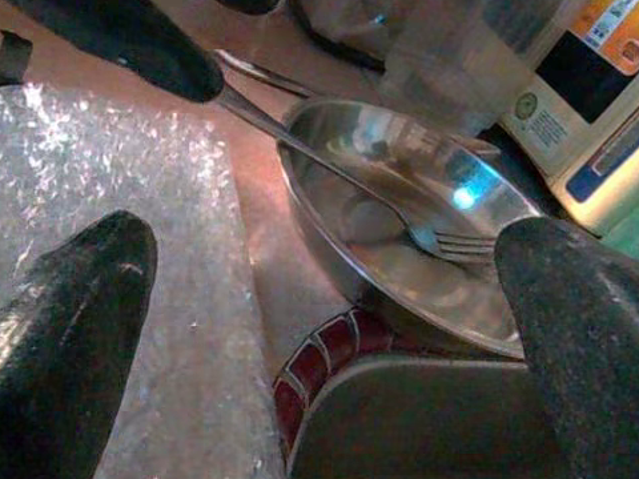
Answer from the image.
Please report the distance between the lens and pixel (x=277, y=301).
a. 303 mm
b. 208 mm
b
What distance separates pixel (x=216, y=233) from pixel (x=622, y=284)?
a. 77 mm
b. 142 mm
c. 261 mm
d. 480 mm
b
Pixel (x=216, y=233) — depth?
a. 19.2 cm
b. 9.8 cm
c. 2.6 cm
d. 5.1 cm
a
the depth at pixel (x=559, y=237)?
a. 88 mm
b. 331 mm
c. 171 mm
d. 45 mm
a
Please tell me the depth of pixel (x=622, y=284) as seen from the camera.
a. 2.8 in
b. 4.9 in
a
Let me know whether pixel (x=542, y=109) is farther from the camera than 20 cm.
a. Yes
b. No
a
